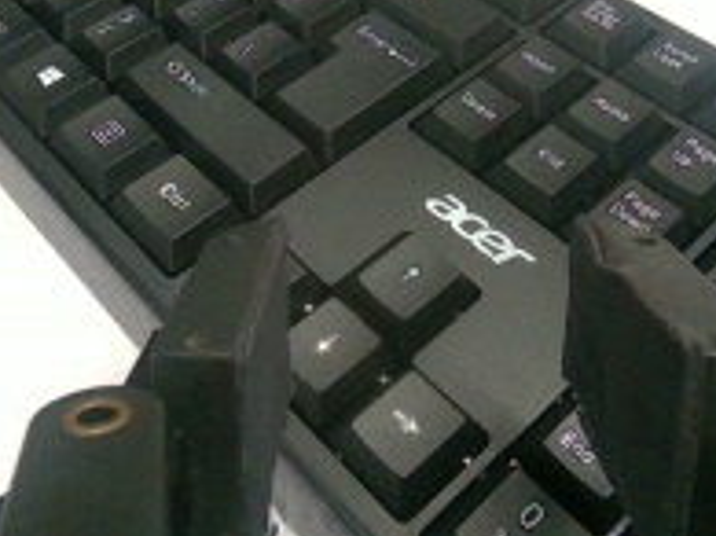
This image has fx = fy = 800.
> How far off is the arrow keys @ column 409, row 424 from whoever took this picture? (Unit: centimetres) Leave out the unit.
12.4
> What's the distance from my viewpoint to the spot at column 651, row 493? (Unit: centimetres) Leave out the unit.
7.8
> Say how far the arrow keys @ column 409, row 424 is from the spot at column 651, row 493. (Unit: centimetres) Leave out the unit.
5.0
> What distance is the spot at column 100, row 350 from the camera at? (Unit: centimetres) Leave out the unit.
15.4
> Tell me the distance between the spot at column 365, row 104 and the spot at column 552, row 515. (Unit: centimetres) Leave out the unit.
8.7
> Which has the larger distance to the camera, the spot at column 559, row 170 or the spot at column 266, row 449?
spot at column 559, row 170
